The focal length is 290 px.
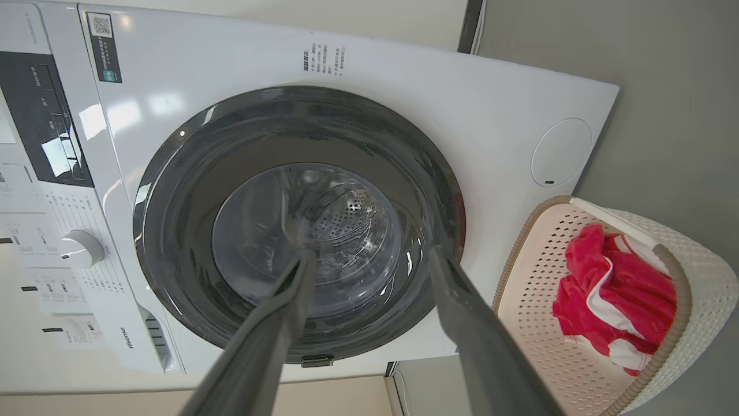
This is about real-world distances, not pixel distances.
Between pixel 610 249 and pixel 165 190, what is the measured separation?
612 mm

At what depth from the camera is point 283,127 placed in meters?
0.348

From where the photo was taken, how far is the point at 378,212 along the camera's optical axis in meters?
0.477

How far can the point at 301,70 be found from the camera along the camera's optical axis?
34.5 centimetres

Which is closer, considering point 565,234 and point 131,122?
point 131,122

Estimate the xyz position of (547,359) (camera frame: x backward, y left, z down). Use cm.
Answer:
(-47.0, -30.3, 25.3)

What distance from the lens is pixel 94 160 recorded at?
1.166ft

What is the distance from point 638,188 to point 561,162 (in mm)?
110

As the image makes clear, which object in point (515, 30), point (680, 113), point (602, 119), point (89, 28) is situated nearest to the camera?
point (89, 28)

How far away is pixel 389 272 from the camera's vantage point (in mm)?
514

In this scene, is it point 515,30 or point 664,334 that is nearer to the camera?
point 664,334

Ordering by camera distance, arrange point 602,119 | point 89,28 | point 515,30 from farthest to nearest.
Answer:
point 515,30 > point 602,119 > point 89,28

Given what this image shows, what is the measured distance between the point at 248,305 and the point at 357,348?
0.225 metres

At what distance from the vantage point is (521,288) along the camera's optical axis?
0.503m

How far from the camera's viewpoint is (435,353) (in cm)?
65.2

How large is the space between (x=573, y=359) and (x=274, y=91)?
2.031 ft

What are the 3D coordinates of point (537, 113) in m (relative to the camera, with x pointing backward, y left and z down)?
(-0.407, -0.247, -0.142)

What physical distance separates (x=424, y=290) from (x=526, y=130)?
312 millimetres

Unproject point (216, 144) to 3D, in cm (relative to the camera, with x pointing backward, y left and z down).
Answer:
(-34.1, 18.7, -8.1)

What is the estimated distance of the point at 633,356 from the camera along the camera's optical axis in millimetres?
319

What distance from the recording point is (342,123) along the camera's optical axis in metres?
0.354

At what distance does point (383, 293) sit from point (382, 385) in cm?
114.5

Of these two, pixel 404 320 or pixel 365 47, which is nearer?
pixel 365 47
